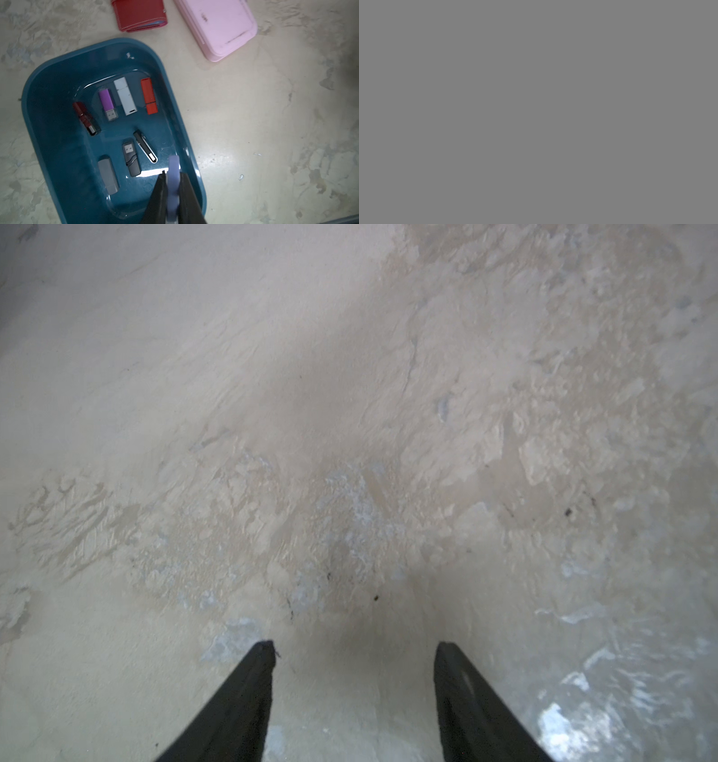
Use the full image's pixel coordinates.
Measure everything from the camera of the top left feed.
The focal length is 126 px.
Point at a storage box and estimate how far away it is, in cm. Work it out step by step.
Position in the image: (48, 116)
Opposite edges: (40, 166), (181, 118)
Apparent size = sqrt((181 - 40)^2 + (166 - 118)^2) = 149 px
Physical size ≈ 16.7 cm
Distance = focal length * physical size / apparent size = 126 * 16.7 / 149 = 14.1 cm
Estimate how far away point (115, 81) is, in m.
0.200
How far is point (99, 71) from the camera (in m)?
0.199
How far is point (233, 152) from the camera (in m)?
0.226
